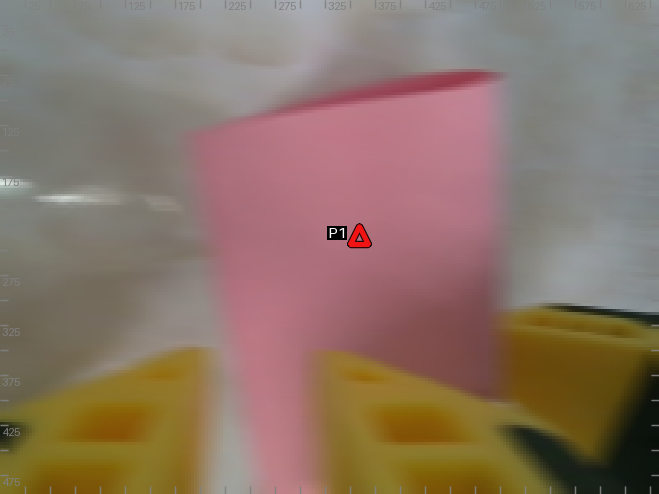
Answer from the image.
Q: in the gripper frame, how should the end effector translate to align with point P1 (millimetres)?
Right 23 mm, up 8 mm.

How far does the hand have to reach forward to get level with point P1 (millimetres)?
~36 mm.

